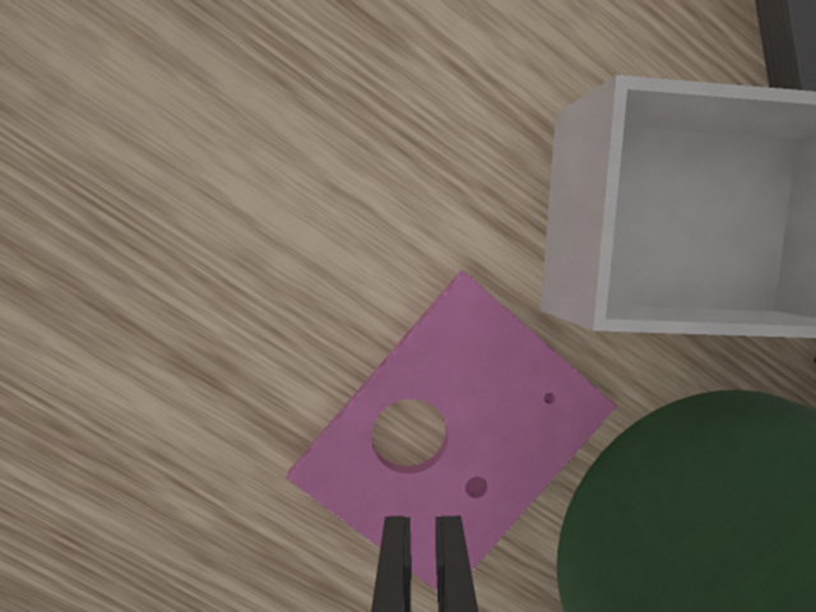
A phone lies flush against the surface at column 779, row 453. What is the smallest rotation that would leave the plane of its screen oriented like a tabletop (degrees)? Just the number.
90

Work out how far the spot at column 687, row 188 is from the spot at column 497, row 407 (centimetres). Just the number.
13.5

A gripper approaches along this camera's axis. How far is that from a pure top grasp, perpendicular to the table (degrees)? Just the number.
9

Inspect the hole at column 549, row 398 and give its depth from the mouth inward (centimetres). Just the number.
0.5

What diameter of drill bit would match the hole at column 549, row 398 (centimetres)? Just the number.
0.6

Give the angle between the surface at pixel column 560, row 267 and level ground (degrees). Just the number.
90

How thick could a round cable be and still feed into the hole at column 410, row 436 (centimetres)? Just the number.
3.6

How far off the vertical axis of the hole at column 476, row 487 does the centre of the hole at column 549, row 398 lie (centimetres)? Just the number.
5.4

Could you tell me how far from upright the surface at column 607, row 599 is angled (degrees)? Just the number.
1

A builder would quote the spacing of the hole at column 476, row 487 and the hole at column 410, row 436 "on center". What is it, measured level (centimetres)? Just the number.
4.1

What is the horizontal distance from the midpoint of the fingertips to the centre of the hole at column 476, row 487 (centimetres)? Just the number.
5.1

